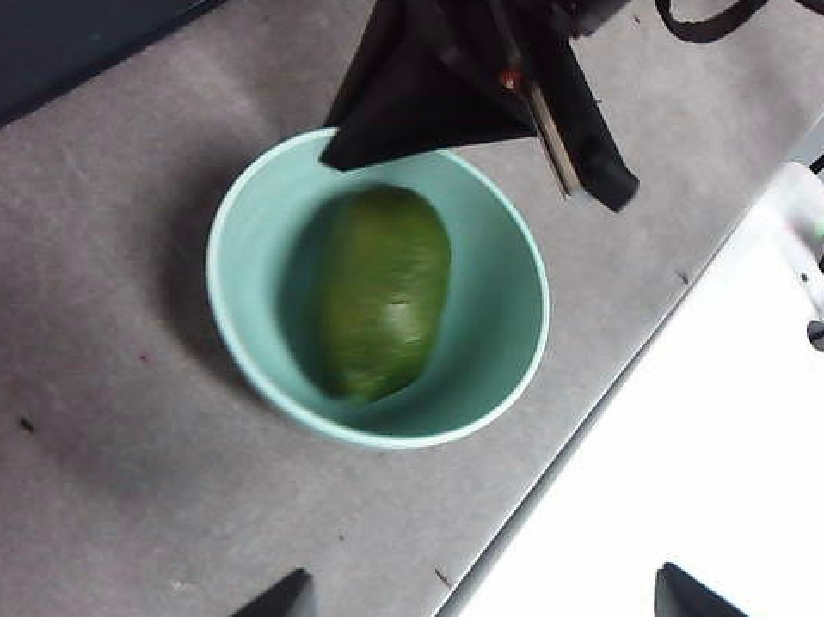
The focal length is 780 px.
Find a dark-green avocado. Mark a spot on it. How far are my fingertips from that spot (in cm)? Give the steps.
Where the fingertips would meet: pixel (494, 589), depth ≈ 12.3 cm
Dark-green avocado: pixel (374, 294), depth ≈ 28.2 cm
Ahead = object depth − fingertip depth = 28.2 − 12.3 = 15.9 cm
Right of the fingertips ≈ -4.2 cm
Down from the fingertips ≈ -6.8 cm
Total distance = √(ahead² + right² + down²) = √(15.9² + (-4.2)² + (-6.8)²) = 17.8 cm
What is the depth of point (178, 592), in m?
0.27
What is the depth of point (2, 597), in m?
0.24
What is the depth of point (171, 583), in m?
0.27
